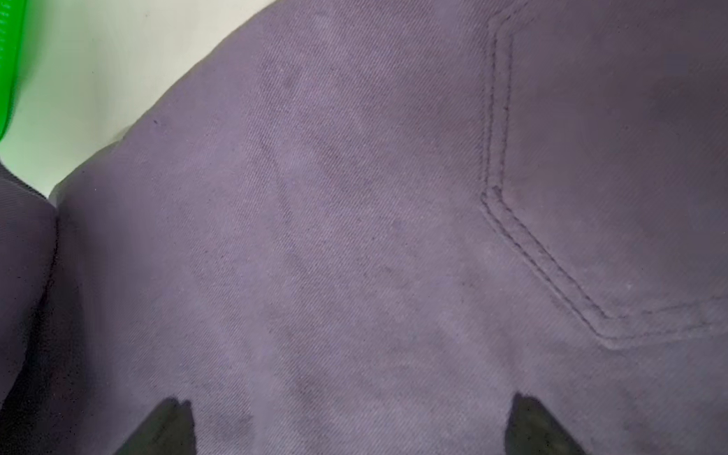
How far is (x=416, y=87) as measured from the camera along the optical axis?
0.632ft

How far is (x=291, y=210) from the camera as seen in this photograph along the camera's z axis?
0.218 metres

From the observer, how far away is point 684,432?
0.154m

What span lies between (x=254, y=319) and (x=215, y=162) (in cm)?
7.9

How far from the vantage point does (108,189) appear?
0.974 ft

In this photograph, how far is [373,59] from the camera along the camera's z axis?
0.665 feet

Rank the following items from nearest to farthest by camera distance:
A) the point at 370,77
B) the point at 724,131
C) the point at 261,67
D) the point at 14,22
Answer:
the point at 724,131, the point at 370,77, the point at 261,67, the point at 14,22

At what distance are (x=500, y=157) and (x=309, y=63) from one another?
100 millimetres

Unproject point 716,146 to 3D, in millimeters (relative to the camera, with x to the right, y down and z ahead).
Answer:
(110, -25, 149)

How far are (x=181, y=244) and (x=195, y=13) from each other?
5.56 inches

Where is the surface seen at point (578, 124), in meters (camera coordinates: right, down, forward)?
(0.077, -0.035, 0.169)

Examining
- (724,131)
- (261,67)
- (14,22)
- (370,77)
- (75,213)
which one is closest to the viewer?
(724,131)

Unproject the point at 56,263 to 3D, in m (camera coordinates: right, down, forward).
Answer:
(-0.211, 0.022, 0.322)

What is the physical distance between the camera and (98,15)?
343mm

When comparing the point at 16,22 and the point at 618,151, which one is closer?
the point at 618,151

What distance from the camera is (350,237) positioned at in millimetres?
204

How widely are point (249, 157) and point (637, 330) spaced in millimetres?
174

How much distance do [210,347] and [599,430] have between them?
17.0 cm

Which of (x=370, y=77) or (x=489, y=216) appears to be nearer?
(x=489, y=216)

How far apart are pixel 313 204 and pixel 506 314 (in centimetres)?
9.1

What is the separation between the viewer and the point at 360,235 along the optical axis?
0.662ft

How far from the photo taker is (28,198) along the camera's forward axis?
0.902ft

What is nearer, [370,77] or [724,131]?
[724,131]
